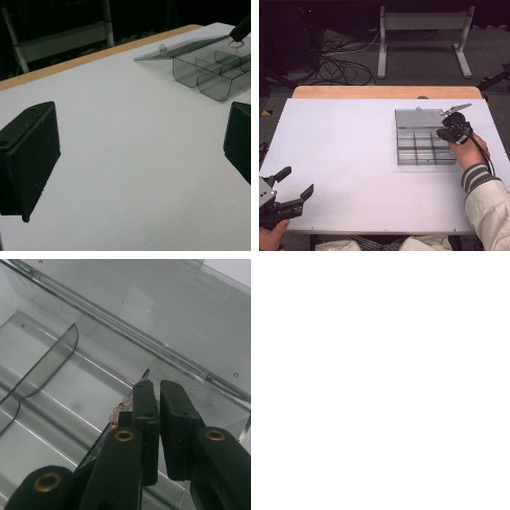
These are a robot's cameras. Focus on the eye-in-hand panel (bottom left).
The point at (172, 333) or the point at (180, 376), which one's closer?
point at (180, 376)
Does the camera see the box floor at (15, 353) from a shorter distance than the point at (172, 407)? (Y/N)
N.
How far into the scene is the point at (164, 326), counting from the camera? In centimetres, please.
18.1
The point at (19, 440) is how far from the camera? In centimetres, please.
14.8
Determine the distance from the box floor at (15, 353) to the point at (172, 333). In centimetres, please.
12.0
